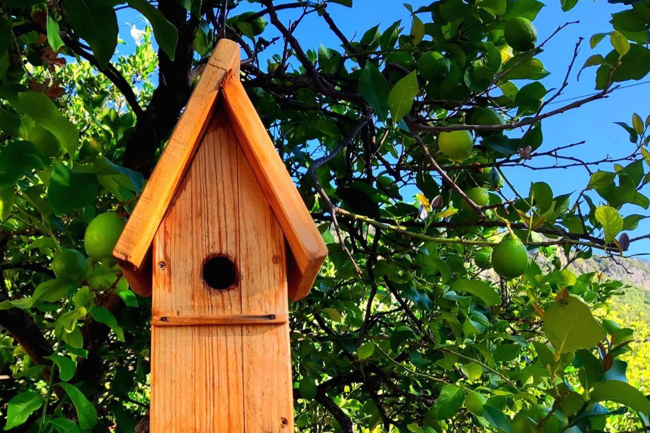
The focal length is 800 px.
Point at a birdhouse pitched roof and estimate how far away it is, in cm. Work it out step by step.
Position in the image: (258, 157)
Edges: (216, 44), (291, 298)
Apparent span = √((291 - 216)² + (298 - 44)²) = 265 px
Actual span ≈ 23.8 cm
Depth = focal length × actual span / apparent span = 800 × 23.8 / 265 = 71.8 cm
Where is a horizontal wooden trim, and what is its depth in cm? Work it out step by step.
Position in the image: (217, 319)
Edges: (151, 320), (287, 319)
Apparent span = √((287 - 151)² + (320 - 319)²) = 136 px
Actual span ≈ 12.3 cm
Depth = focal length × actual span / apparent span = 800 × 12.3 / 136 = 72.4 cm
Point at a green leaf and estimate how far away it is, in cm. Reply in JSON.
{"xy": [92, 21], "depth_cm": 67.9}
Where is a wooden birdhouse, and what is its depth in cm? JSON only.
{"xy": [220, 275], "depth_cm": 78.1}
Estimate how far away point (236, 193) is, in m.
0.76
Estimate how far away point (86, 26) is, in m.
0.68
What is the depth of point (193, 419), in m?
0.71
